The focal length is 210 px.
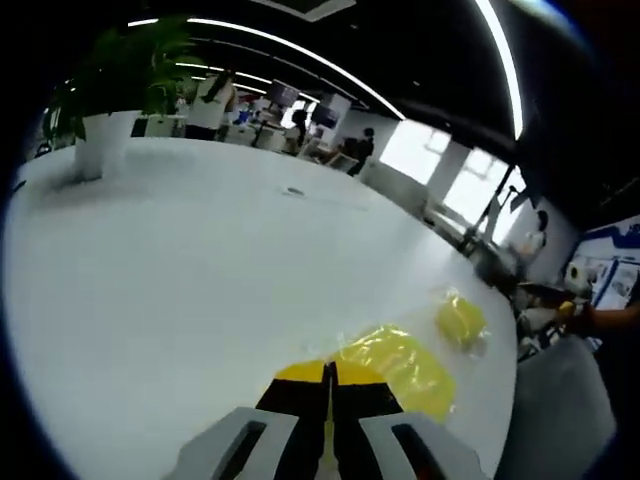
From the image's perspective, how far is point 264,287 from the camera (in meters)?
0.190

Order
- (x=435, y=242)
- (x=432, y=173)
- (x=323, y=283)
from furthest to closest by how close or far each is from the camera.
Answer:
(x=432, y=173), (x=435, y=242), (x=323, y=283)

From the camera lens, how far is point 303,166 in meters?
0.792

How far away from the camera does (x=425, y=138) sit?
13.320ft

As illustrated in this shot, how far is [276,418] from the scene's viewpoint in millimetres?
53

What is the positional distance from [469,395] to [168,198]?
46.6 cm

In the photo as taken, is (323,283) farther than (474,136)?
No

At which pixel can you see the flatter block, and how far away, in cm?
(400, 365), 12.1 cm

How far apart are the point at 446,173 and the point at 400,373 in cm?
489.0

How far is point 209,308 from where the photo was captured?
14.3 cm

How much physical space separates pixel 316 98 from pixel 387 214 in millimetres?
6248

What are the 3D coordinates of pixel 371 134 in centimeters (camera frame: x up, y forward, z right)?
(208.8, 306.2, 68.4)

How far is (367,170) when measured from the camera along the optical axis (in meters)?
1.203

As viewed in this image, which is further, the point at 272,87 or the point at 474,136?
the point at 474,136

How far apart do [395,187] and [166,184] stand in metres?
1.108

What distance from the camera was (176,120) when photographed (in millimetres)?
1691

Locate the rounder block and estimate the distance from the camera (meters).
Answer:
(459,320), 0.240 meters

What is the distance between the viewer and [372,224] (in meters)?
0.507

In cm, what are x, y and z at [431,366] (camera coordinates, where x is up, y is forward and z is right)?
(-8.0, 12.9, 7.5)
